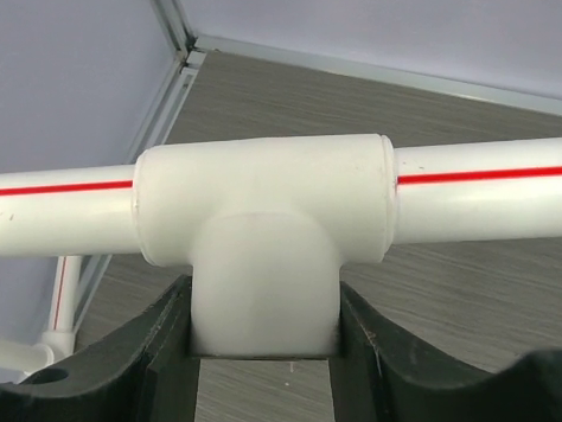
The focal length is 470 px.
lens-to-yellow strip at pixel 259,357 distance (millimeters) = not in view
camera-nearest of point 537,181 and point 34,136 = point 537,181
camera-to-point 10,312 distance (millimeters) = 506
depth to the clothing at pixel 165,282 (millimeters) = not in frame
